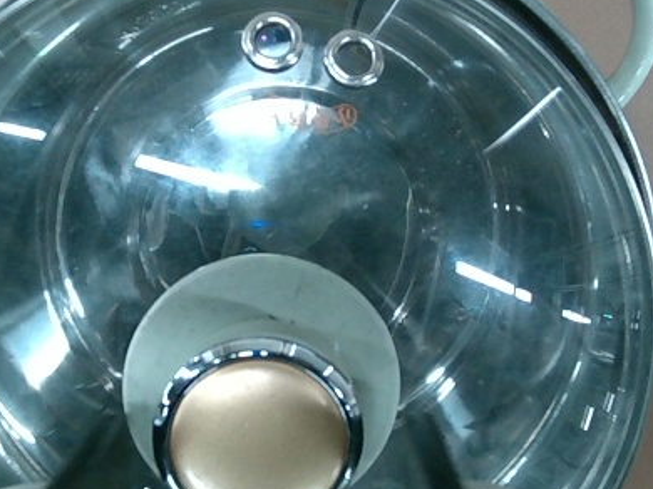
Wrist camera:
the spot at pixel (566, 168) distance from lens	6.9 inches
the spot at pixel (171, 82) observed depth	6.7 inches
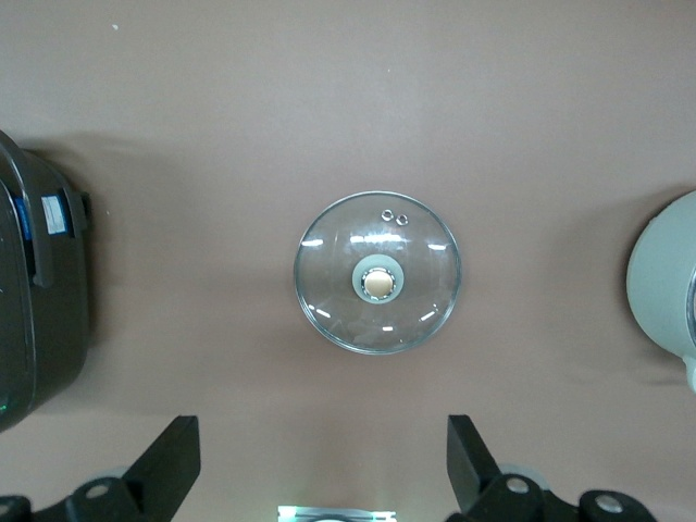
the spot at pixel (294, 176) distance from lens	22.9 inches
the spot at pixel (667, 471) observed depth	26.1 inches
